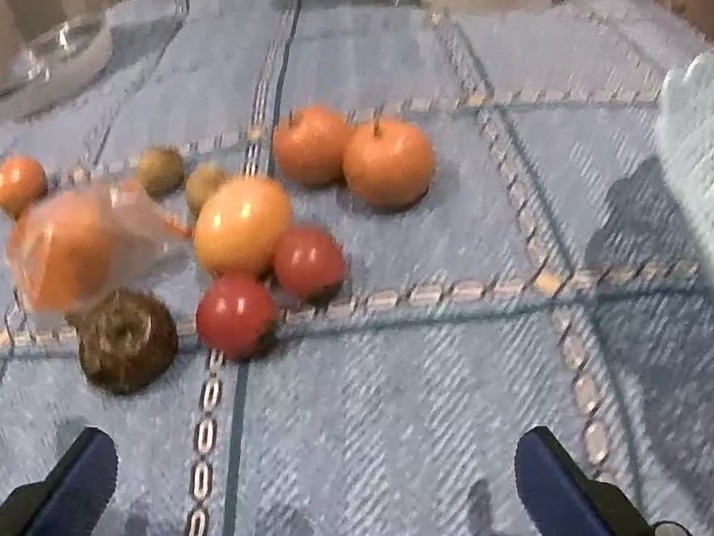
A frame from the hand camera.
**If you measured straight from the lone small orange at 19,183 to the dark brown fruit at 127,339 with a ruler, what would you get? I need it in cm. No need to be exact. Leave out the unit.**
19

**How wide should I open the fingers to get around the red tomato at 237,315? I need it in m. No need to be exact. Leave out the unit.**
0.03

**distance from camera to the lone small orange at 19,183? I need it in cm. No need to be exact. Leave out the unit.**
28

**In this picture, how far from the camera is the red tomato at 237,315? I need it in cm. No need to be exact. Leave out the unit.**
17

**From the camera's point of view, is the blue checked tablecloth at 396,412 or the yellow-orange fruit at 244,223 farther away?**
yellow-orange fruit

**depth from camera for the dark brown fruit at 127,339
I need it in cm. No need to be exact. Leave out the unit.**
18

